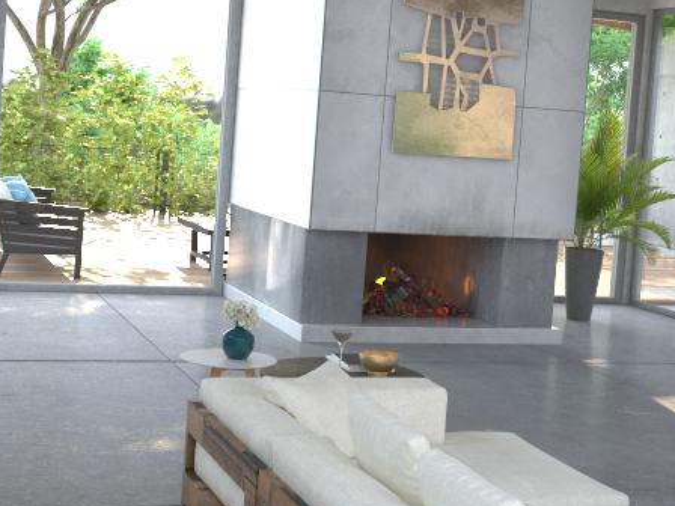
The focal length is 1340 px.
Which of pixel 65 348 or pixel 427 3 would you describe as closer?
pixel 65 348

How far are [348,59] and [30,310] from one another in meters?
2.91

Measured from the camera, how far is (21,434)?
6.17 meters

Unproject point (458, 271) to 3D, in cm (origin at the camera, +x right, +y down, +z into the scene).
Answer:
(95, 14, 1042)

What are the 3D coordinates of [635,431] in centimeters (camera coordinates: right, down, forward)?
(158, 95, 710)

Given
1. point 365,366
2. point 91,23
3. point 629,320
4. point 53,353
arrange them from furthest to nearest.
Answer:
point 629,320
point 91,23
point 53,353
point 365,366

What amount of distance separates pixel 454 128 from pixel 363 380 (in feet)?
14.0

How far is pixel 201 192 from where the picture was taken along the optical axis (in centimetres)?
1098

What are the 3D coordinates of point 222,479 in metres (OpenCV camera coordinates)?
(-0.41, 0.80, 4.77)

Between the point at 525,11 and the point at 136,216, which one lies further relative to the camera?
the point at 136,216

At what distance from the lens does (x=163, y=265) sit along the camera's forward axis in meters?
11.0

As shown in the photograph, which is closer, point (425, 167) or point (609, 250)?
point (425, 167)

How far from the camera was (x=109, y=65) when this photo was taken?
1060 cm

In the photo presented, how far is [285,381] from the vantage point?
4.82 meters

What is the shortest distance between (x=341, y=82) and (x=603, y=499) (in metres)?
4.79

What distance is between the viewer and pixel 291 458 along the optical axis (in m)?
4.12

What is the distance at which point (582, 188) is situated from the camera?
430 inches

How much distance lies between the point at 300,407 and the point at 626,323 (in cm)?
689

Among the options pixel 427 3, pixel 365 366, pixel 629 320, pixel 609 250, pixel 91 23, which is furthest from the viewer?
pixel 609 250

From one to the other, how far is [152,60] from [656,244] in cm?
478

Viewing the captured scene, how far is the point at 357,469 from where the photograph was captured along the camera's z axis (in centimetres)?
395

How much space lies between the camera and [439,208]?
9359mm

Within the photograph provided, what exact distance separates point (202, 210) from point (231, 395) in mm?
6213
